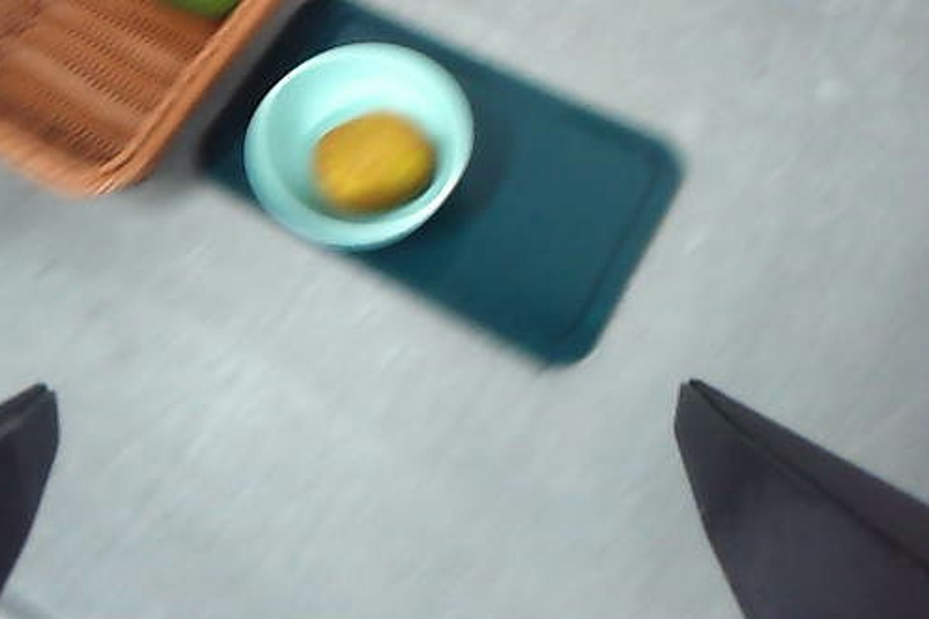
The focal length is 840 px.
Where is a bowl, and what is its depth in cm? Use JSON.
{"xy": [354, 79], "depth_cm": 50.3}
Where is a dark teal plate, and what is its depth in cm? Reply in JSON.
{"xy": [557, 208], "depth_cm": 50.2}
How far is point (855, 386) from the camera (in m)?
0.451
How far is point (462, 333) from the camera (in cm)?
48.0
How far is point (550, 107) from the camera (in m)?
0.528
